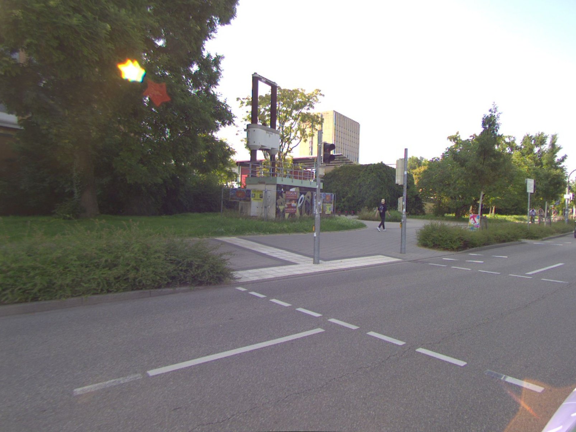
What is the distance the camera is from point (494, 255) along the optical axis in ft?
38.3

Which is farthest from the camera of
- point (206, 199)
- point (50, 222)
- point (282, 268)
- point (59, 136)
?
point (206, 199)

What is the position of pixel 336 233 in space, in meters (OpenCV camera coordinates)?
(2.28, 0.80, 16.64)

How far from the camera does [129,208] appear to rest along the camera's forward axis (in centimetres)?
2258

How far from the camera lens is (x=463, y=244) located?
1381cm

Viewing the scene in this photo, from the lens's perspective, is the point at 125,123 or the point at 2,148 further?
the point at 2,148

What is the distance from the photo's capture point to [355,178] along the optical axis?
4189cm

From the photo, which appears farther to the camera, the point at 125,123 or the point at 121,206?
the point at 121,206

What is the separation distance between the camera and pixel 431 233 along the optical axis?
1414 centimetres

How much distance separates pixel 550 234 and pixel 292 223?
15.8 meters

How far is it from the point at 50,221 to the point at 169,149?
621 cm

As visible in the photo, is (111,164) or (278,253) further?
(111,164)

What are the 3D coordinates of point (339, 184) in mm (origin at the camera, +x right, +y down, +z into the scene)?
(6280, -3690, 42766)

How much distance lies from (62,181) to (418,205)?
36.3 metres

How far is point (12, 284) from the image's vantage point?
5.52 metres

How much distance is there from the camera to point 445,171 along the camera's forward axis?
3328 cm

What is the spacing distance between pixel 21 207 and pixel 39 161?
275 cm

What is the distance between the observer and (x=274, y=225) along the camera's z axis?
56.1 ft

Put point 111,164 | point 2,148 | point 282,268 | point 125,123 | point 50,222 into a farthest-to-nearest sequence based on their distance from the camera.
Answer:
point 2,148 → point 50,222 → point 111,164 → point 125,123 → point 282,268

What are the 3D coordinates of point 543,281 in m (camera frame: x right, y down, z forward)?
(5.55, 1.36, 7.59)

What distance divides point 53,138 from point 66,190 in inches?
486

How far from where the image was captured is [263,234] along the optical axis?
49.8ft

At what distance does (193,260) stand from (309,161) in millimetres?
67803
